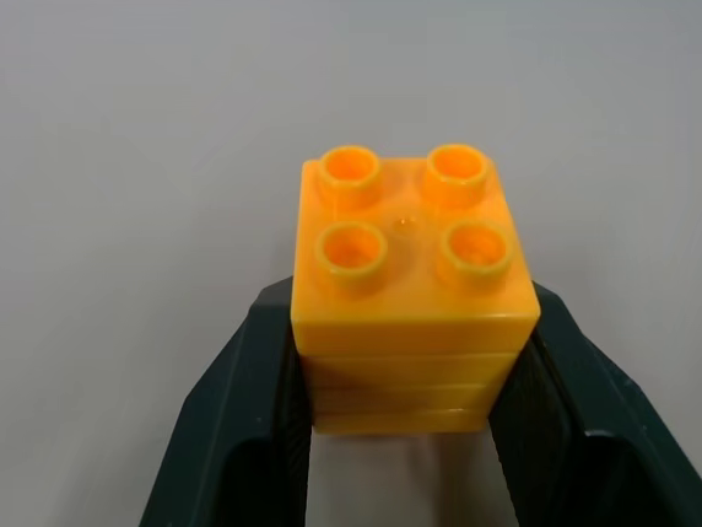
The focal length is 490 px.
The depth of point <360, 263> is 7.0 centimeters.
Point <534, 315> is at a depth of 6.4 centimeters.
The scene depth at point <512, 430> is 7.4 centimeters.
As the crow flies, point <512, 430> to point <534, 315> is 2.1 centimeters.
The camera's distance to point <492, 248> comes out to 6.9 centimeters.
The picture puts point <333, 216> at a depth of 7.6 centimeters.
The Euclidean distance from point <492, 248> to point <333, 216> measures 2.4 centimeters.
